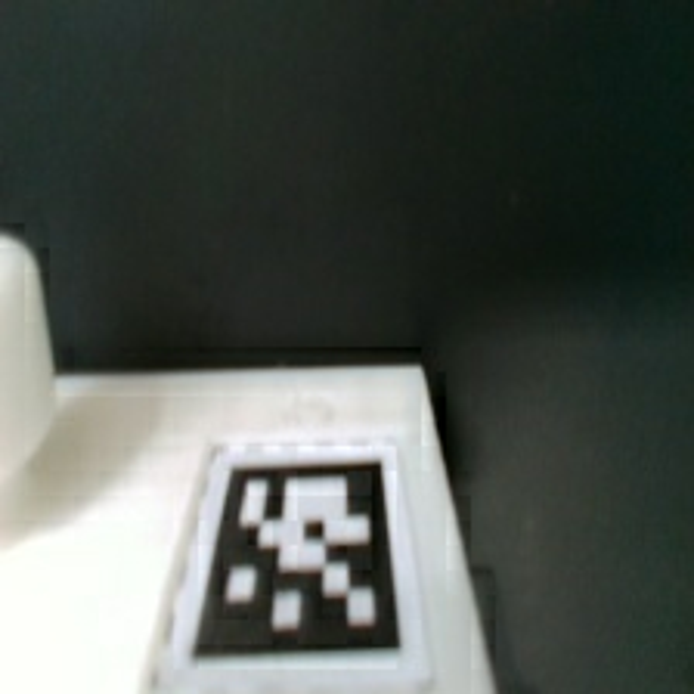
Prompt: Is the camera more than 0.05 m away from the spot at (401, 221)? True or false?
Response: True

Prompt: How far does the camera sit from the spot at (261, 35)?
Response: 0.071 m

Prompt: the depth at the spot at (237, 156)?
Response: 0.075 m

